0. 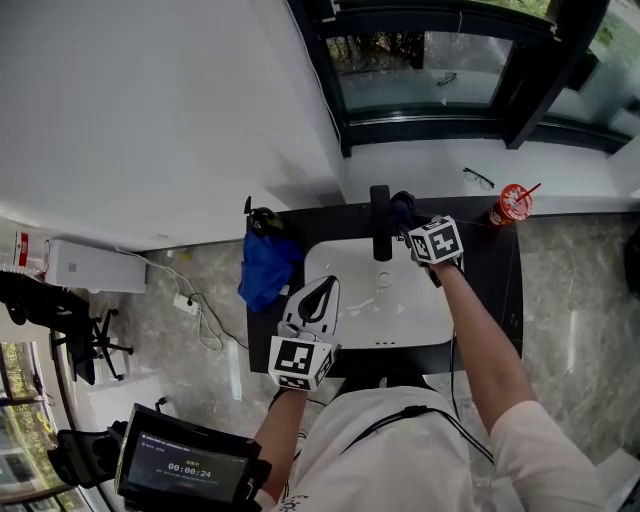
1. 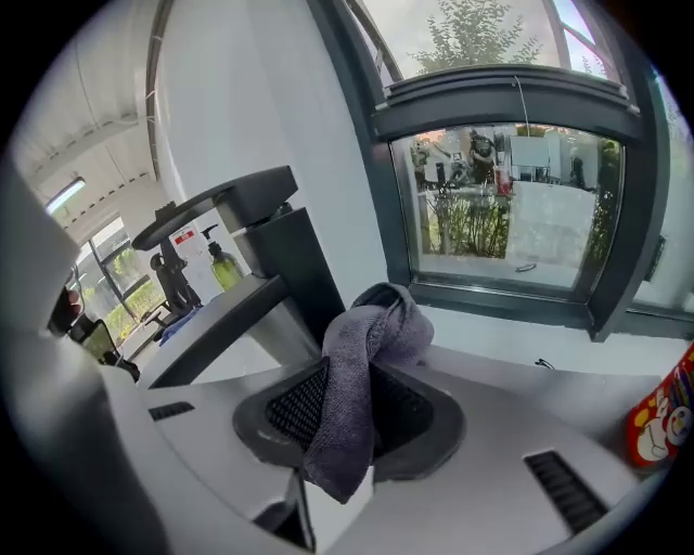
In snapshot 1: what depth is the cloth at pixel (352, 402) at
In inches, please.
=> 3.2 in
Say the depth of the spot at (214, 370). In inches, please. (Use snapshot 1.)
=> 8.2 in
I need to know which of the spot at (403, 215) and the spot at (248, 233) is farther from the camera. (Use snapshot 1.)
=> The spot at (403, 215)
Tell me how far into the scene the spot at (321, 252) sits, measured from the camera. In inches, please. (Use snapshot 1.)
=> 4.5 in
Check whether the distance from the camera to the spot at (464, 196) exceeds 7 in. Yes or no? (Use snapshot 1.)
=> Yes
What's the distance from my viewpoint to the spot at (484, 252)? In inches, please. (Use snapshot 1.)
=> 19.8 in
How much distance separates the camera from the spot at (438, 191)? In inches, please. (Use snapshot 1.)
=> 18.9 in
